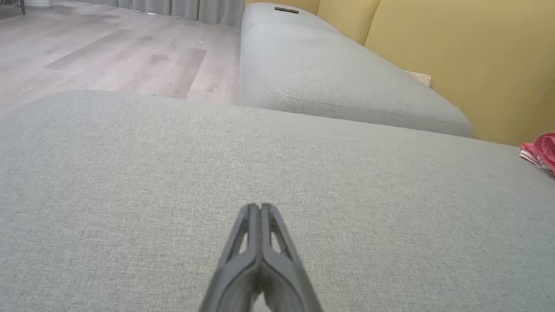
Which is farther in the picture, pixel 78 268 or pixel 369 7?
pixel 369 7

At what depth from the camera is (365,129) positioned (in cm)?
48.2

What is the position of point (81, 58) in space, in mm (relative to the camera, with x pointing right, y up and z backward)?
(-1103, 554, -1710)

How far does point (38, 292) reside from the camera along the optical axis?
170 millimetres

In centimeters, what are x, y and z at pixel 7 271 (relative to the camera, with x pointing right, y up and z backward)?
(-17.2, -7.3, -17.6)

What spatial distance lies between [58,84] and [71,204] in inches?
56.03

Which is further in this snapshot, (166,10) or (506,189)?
(166,10)

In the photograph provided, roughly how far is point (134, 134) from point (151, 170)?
81mm

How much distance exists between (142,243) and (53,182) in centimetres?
11.0

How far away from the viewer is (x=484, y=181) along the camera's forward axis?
15.31 inches

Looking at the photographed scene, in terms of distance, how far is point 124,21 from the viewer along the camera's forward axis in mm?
2853

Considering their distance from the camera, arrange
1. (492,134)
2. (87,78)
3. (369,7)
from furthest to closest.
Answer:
(369,7)
(87,78)
(492,134)

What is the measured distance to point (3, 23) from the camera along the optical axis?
6.808ft

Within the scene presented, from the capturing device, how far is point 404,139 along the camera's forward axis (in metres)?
0.470

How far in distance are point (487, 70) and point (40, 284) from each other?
1.038m

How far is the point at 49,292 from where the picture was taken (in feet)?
0.562

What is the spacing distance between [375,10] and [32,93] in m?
1.653

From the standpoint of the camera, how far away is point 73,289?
0.176 m

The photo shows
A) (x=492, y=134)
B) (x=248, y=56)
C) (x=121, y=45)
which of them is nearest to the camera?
(x=492, y=134)

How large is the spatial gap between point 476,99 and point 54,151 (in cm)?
97.7

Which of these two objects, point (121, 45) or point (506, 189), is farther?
point (121, 45)

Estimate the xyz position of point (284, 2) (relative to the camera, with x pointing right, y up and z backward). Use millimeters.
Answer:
(54, 1309, -2779)

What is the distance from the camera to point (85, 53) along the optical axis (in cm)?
180.4
